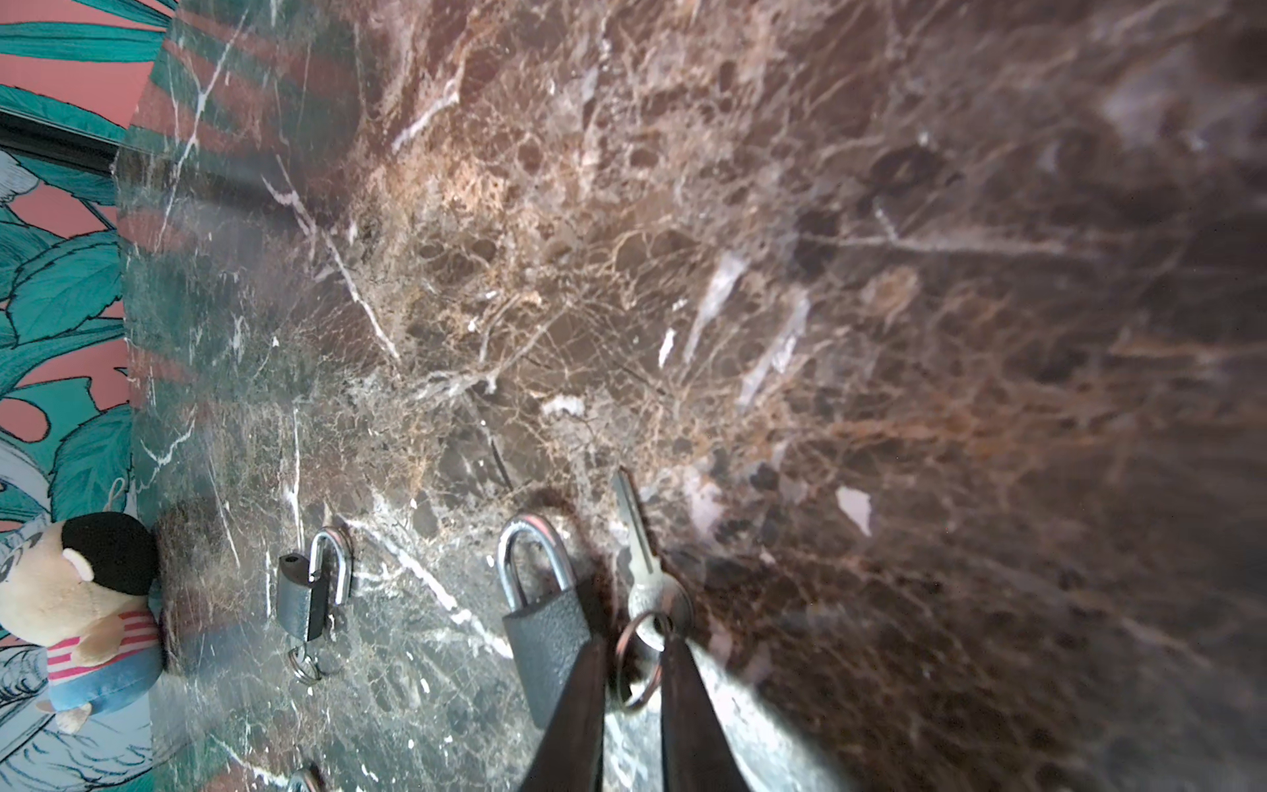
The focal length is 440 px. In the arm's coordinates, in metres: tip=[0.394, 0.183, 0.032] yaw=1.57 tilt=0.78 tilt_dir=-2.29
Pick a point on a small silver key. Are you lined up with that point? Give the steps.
Small silver key: at (634, 542)
Where the gripper would land if it went straight down: (662, 635)
Error right in the picture ~ -0.006 m
Error up in the picture ~ 0.021 m
Picture right, in the arm's axes = (cos(yaw), sin(yaw)) = (cos(1.57), sin(1.57)) = (0.001, 1.000)
Picture up, in the arm's axes = (-sin(yaw), cos(yaw)) = (-1.000, 0.001)
Move = error right * picture right + error up * picture up = -0.006 * (0.001, 1.000) + 0.021 * (-1.000, 0.001) = (-0.021, -0.006) m
Target = tip + move = (0.394, 0.183) + (-0.021, -0.006) = (0.373, 0.177) m
Length of the move = sqrt((-0.021)**2 + (-0.006)**2) = 0.022 m
Lined up (within 0.02 m)? 0.022 >= 0.02, so no
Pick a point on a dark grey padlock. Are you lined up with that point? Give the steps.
Dark grey padlock: at (542, 637)
Where the gripper would land if it went straight down: (662, 635)
Error right in the picture ~ -0.028 m
Error up in the picture ~ -0.003 m
Picture right, in the arm's axes = (cos(yaw), sin(yaw)) = (cos(1.57), sin(1.57)) = (0.001, 1.000)
Picture up, in the arm's axes = (-sin(yaw), cos(yaw)) = (-1.000, 0.001)
Move = error right * picture right + error up * picture up = -0.028 * (0.001, 1.000) + (-0.003) * (-1.000, 0.001) = (0.003, -0.028) m
Target = tip + move = (0.394, 0.183) + (0.003, -0.028) = (0.397, 0.155) m
Length of the move = sqrt(0.003**2 + (-0.028)**2) = 0.028 m
Lined up (within 0.02 m)? 0.028 >= 0.02, so no
